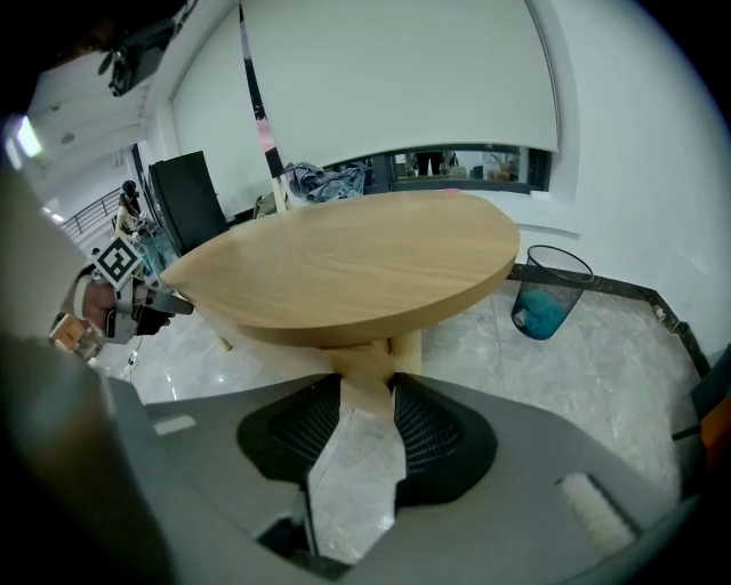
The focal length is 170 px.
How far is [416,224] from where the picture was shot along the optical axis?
156 millimetres

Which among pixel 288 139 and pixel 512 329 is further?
pixel 288 139

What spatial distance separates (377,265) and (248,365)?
0.74m

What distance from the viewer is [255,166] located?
105.2 cm

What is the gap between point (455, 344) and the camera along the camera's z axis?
52.7cm

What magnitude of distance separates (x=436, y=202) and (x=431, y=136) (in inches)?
29.30

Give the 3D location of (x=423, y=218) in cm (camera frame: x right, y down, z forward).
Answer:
(5.5, -7.2, 16.2)

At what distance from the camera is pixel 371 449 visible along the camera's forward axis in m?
0.33

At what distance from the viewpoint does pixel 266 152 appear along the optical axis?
3.173 feet

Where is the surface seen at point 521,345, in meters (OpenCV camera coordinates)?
(0.517, 0.189, 0.456)

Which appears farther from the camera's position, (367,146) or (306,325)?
(367,146)

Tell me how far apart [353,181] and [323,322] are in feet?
3.59

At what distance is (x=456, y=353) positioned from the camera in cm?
50.1

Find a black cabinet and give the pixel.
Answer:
(189, 201)

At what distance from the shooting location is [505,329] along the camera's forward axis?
0.52 meters

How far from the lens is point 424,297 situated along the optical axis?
0.09m

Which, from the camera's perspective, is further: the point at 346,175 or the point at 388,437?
the point at 346,175

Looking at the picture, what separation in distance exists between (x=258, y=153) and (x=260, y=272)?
1520 millimetres

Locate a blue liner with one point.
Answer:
(549, 290)
